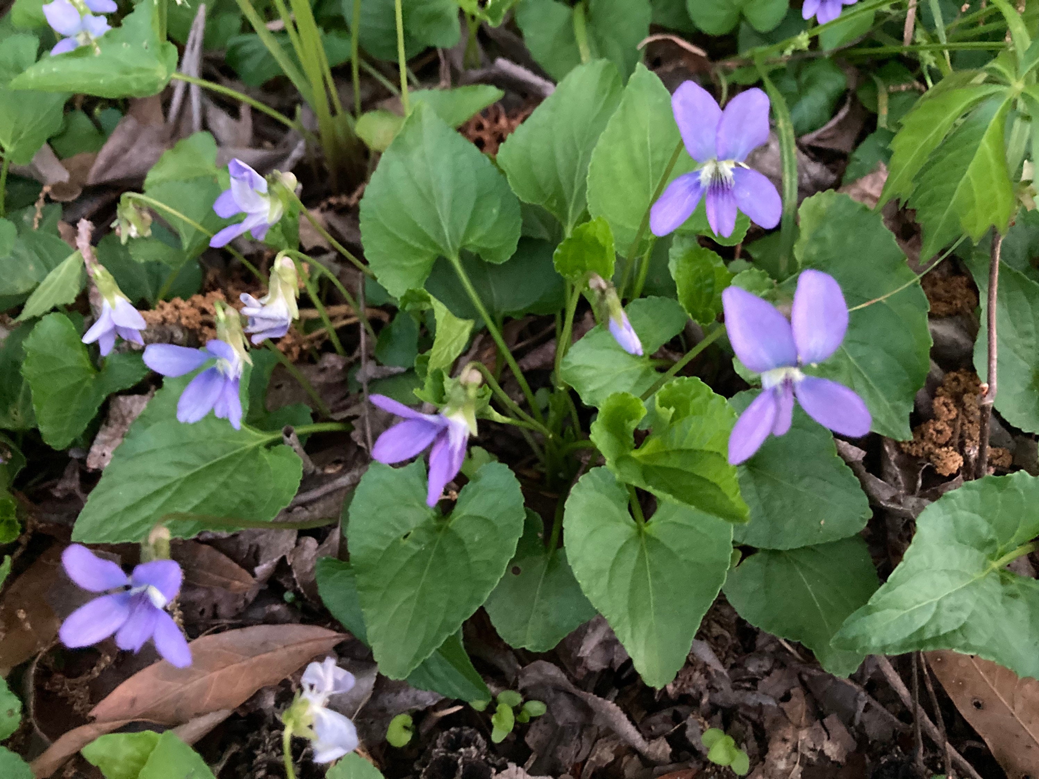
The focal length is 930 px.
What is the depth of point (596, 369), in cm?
16.1
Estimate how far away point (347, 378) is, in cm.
20.2
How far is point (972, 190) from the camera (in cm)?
14.4
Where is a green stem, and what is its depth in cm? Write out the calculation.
Pixel: (788, 172)
Edges: (758, 59), (786, 277)
Apparent size = sqrt((786 - 758)**2 + (277 - 59)**2) = 220 px
Actual size ~ 4.4 cm
Distance from the camera = focal length * actual size / apparent size = 930 * 4.4 / 220 = 18.6 cm
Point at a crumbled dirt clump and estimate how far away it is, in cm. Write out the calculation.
Pixel: (954, 427)
Edges: (929, 296), (948, 475)
Apparent size = sqrt((948 - 929)**2 + (475 - 296)**2) = 180 px
Actual size ~ 3.5 cm
Distance from the camera = focal length * actual size / apparent size = 930 * 3.5 / 180 = 18.1 cm
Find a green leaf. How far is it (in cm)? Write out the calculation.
Pixel: (873, 326)
Edges: (833, 191), (908, 436)
Apparent size = sqrt((908 - 833)**2 + (436 - 191)**2) = 256 px
Actual size ~ 4.7 cm
Distance from the camera = focal length * actual size / apparent size = 930 * 4.7 / 256 = 17.1 cm
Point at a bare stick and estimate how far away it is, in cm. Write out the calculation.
Pixel: (991, 361)
Edges: (979, 478), (997, 233)
Apparent size = sqrt((997 - 979)**2 + (478 - 233)**2) = 246 px
Actual size ~ 4.4 cm
Distance from the camera = focal length * actual size / apparent size = 930 * 4.4 / 246 = 16.6 cm
